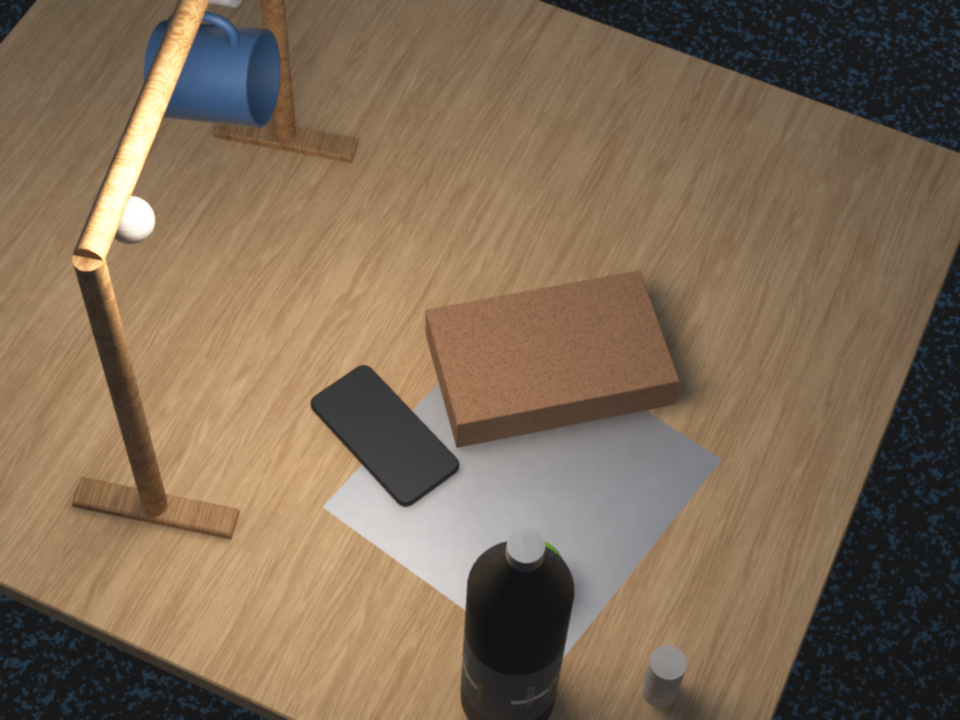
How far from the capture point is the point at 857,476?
1746 millimetres

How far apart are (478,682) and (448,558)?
0.20 meters

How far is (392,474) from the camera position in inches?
67.75

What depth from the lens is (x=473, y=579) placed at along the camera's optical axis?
1.41m

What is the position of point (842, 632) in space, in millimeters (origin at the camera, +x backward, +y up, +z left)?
(-2394, -375, -499)

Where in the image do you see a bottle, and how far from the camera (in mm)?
[515, 630], 1387 mm

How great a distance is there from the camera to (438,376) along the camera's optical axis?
5.842 feet

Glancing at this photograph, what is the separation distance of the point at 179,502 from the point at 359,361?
0.24 meters

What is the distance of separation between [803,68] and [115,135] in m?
1.40

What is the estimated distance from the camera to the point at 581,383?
173.8 cm

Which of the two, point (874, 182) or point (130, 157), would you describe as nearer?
point (130, 157)

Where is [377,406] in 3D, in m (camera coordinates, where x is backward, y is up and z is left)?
(-1.762, -0.047, 0.104)

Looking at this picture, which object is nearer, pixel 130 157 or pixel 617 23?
pixel 130 157

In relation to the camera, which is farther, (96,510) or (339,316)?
(339,316)

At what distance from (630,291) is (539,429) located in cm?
17.6

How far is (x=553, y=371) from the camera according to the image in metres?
1.75

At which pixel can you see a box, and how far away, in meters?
[550, 358], 1.753 meters

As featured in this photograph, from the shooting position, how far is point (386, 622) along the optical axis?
1.65 m

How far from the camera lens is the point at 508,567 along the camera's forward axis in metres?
1.36
